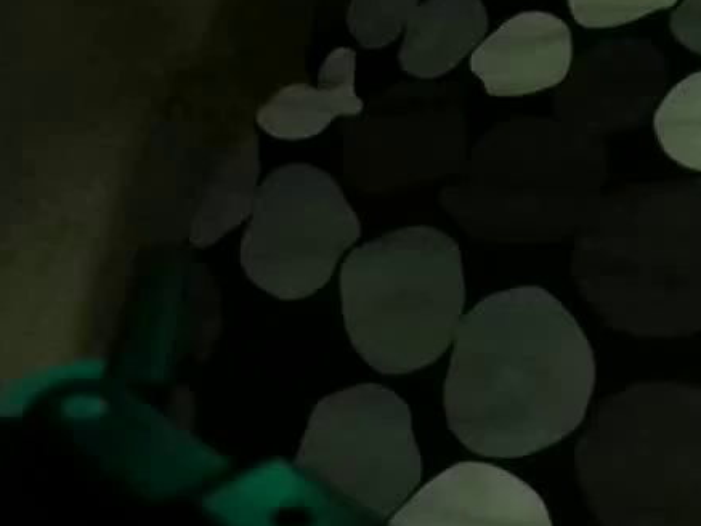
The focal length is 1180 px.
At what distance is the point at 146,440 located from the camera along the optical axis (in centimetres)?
11.3

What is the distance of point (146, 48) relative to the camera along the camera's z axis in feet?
3.695

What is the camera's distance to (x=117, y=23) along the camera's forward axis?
1.118 meters

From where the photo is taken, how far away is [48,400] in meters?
0.117

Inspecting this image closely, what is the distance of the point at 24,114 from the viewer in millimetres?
1128

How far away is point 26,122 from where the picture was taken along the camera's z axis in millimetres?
1130

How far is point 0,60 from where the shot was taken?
3.651ft

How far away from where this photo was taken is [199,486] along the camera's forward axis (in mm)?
99
